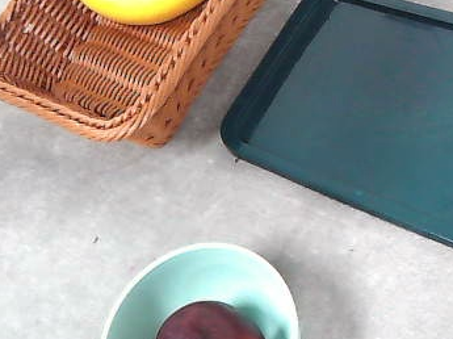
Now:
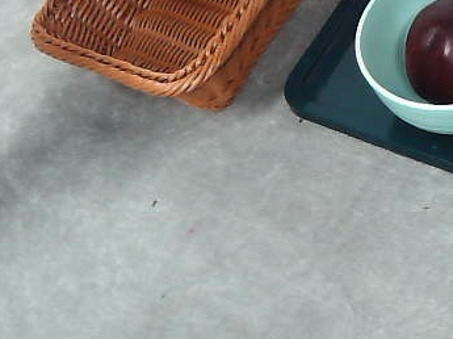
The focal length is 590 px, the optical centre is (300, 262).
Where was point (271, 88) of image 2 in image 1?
[208, 127]
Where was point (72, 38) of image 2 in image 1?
[11, 73]
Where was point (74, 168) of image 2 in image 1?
[16, 203]
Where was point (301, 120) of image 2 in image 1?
[237, 159]
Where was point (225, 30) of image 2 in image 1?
[159, 78]
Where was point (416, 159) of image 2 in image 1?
[343, 203]
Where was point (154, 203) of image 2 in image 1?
[96, 239]
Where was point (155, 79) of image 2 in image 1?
[92, 125]
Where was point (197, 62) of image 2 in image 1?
[133, 110]
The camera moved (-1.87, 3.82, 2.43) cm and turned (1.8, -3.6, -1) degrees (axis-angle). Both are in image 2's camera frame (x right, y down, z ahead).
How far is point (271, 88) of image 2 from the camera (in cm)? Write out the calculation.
Match in image 1: (208, 127)
Lens distortion: small
Without the rotation = (208, 127) rotated by (-1.8, 3.6, 1) degrees = (248, 146)
Shift in y = 146 - 88 = 58 px
Pixels from centre = 146 - 262 = -116 px
Depth = (focal length × move down - pixels from centre × move ahead) / shift = (590 × 3.82 - (-116) × 2.43) / 58 = (2253.8 - (-281.88)) / 58 = 2535.68 / 58 = 43.7 cm
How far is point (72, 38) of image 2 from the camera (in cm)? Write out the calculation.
Match in image 1: (11, 73)
Lens distortion: small
Without the rotation = (11, 73) rotated by (-1.8, 3.6, 1) degrees = (61, 94)
Shift in y = 94 - 38 = 56 px
Pixels from centre = 94 - 262 = -168 px
Depth = (focal length × move down - pixels from centre × move ahead) / shift = (590 × 3.82 - (-168) × 2.43) / 56 = (2253.8 - (-408.24)) / 56 = 2662.04 / 56 = 47.5 cm
